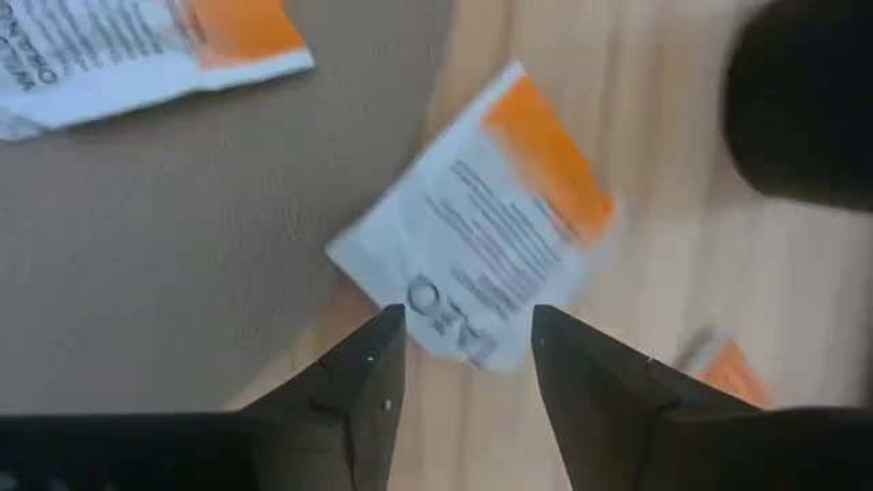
For the jaws to reach the orange-and-white tea sachet at pixel (476, 266), they need to travel 0.003 m to the right, 0.002 m up and 0.030 m forward.
